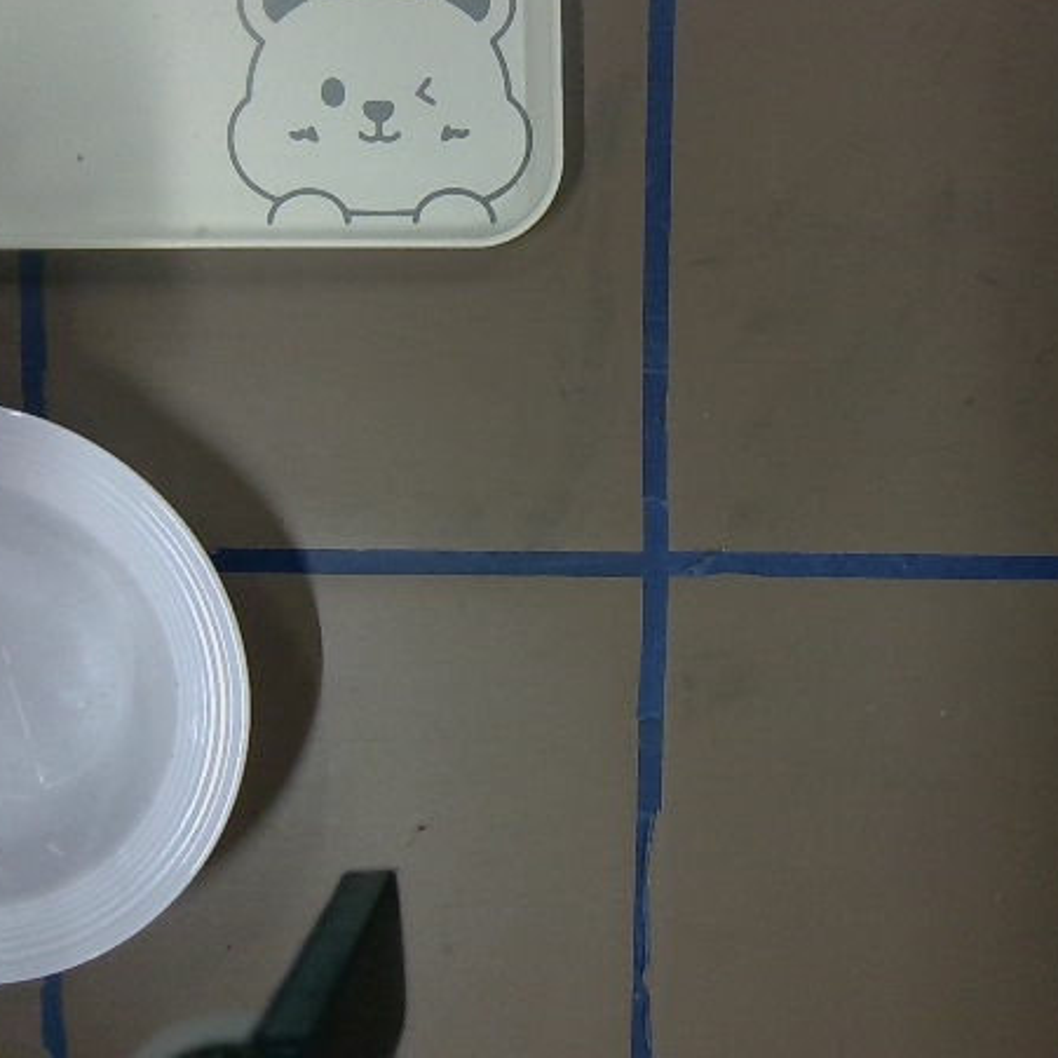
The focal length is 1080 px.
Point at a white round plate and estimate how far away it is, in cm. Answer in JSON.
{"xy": [69, 681], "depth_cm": 42.3}
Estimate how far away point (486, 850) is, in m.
0.438
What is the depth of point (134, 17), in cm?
40.9
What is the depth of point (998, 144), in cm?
41.9
